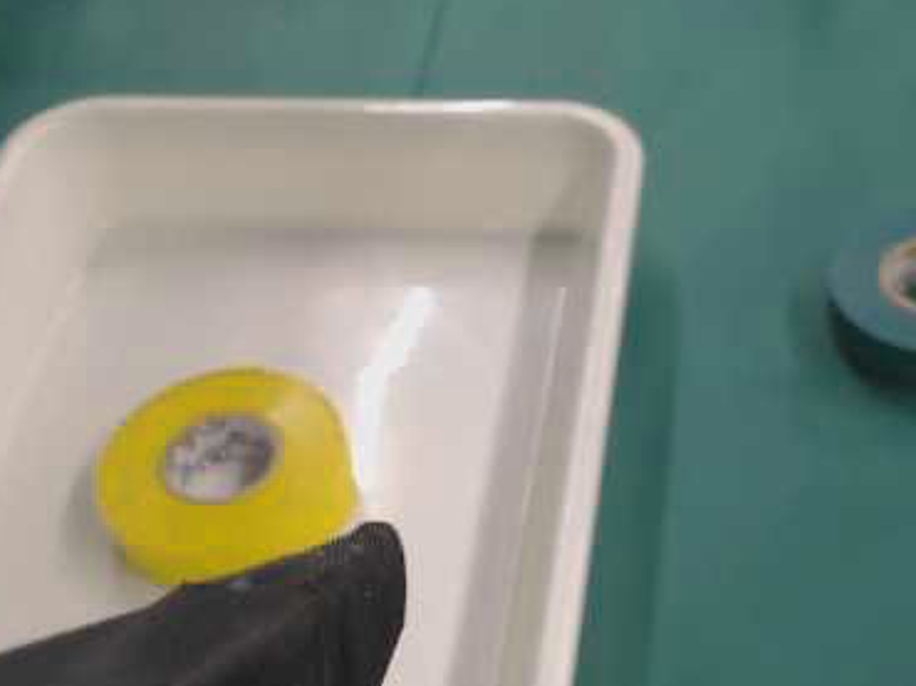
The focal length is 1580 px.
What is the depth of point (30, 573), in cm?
48.4
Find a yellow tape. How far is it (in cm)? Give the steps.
Position in the image: (226, 474)
Endpoints: (103, 512), (342, 432)
Span in the image = √((342 − 103)² + (512 − 432)²) = 252 px
True span ≈ 7.5 cm
Depth = focal length × true span / span in the image = 1580 × 7.5 / 252 = 47.0 cm
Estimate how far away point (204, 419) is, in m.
0.492
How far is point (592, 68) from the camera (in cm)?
63.9
